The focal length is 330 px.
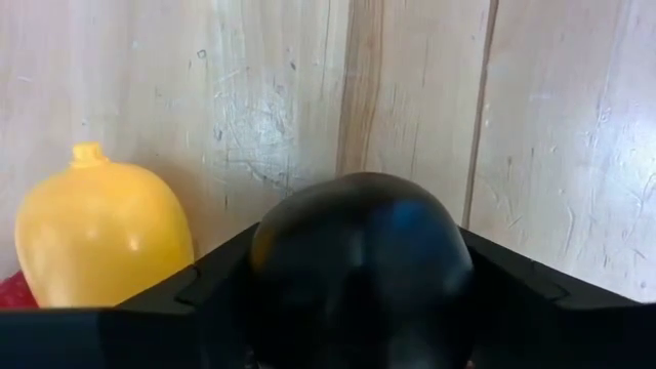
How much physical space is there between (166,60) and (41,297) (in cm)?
7.5

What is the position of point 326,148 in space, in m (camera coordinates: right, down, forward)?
(0.000, -0.011, 0.108)

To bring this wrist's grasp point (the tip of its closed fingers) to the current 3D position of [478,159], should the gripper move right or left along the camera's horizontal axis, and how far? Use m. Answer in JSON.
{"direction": "right", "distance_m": 0.039}

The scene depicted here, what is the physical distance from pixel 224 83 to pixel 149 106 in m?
0.026

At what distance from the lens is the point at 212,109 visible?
106 mm

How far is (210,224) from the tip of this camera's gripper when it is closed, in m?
0.049

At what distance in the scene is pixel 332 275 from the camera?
0.068 metres

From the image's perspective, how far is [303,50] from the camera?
0.104m

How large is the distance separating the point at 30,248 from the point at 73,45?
0.208 feet

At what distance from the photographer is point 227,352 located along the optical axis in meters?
0.071

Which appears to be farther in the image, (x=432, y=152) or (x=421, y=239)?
(x=432, y=152)

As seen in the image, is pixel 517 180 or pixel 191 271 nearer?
pixel 191 271

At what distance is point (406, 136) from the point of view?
0.108m

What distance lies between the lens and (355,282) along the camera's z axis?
67 mm

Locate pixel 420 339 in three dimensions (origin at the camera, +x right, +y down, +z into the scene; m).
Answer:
(0.019, 0.032, 0.067)

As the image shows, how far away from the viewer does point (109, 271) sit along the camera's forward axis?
0.082 meters

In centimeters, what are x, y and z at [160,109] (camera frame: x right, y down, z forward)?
(-5.3, -2.4, 10.6)

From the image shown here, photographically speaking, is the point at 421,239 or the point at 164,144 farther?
the point at 164,144

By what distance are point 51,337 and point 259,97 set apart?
0.083m

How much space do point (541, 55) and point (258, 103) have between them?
0.091m

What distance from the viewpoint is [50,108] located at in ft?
0.348

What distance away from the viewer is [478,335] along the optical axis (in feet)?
0.262

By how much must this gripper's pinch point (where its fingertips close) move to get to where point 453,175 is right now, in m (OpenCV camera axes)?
(0.031, -0.021, 0.000)

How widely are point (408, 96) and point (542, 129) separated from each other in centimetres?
4.5
